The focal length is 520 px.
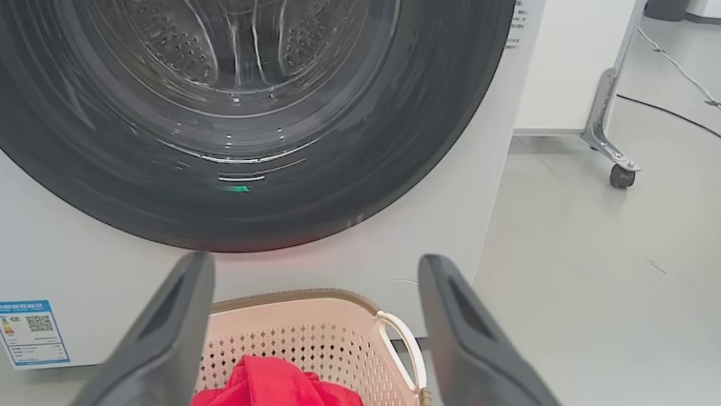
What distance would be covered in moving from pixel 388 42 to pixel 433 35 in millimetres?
50

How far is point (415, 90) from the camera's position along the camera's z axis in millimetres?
447

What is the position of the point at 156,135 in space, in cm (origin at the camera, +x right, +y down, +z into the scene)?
(-19.0, -6.2, 46.8)

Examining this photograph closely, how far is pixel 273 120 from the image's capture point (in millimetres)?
504

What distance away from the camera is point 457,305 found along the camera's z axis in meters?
0.089

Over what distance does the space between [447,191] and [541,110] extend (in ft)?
2.526

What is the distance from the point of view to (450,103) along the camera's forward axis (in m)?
0.451

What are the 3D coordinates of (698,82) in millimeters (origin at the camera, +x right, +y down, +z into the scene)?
(1231, -440, 1941)

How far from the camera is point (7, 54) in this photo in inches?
14.66

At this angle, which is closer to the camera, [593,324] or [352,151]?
[352,151]

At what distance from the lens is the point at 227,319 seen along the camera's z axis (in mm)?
544

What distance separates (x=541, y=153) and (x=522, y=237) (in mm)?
406

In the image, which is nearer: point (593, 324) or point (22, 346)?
point (22, 346)

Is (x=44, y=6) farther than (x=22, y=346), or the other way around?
(x=22, y=346)

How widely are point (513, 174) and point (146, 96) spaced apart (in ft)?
2.924

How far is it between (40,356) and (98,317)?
0.301ft

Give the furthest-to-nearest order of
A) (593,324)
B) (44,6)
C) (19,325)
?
(593,324) → (19,325) → (44,6)

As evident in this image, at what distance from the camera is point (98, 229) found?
1.618 feet

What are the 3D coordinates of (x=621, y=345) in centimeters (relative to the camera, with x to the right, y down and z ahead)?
(36.4, 20.0, 75.6)

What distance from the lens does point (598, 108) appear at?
123.7 centimetres

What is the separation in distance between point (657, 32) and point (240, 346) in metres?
2.837

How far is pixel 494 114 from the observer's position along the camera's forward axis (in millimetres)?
517

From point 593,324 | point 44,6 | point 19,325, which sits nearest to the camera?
point 44,6
